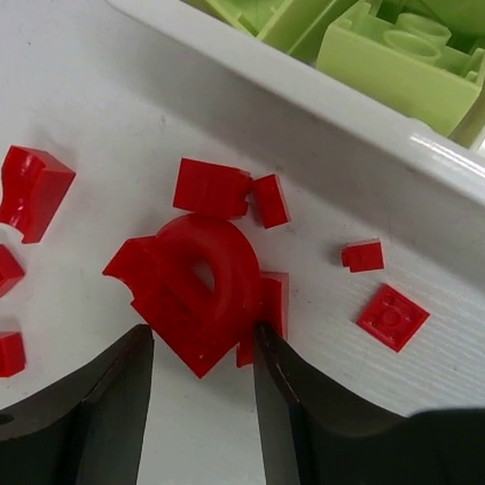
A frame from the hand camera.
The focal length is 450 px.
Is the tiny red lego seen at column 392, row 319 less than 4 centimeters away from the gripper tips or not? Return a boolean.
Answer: False
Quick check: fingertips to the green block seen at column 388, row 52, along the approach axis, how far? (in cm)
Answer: 0.6 centimeters
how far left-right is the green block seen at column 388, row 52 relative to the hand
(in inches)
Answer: 1.5 inches right
